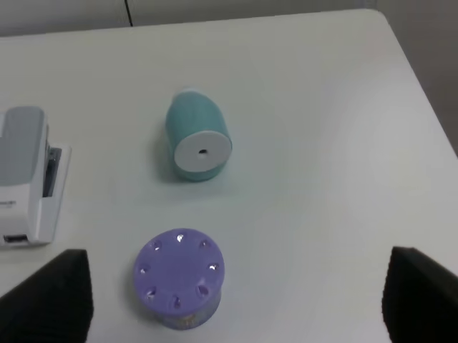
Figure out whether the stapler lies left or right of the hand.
left
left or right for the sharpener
left
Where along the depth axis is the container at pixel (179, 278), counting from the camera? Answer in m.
0.352 meters
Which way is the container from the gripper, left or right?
left
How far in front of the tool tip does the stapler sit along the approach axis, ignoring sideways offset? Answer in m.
0.278 meters
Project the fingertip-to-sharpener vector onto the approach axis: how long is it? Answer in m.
0.299 meters
